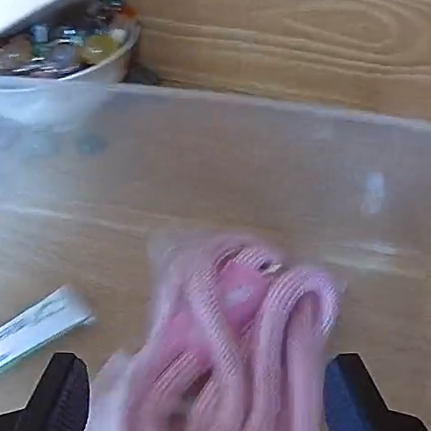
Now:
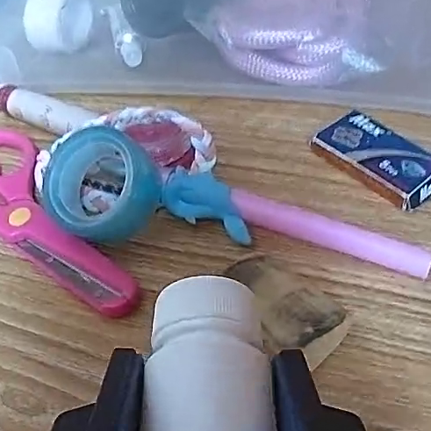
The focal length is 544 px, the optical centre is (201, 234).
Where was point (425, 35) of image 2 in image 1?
out of view
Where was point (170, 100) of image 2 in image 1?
out of view
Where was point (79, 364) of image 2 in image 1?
out of view
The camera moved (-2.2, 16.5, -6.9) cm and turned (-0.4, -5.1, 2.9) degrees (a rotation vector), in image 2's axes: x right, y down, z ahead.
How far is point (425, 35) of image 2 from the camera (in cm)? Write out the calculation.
Same point in image 1: out of view, so can't triangulate
Estimated depth: about 19.0 cm
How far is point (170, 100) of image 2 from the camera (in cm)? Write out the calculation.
Same point in image 1: out of view, so can't triangulate
Estimated depth: about 25.0 cm
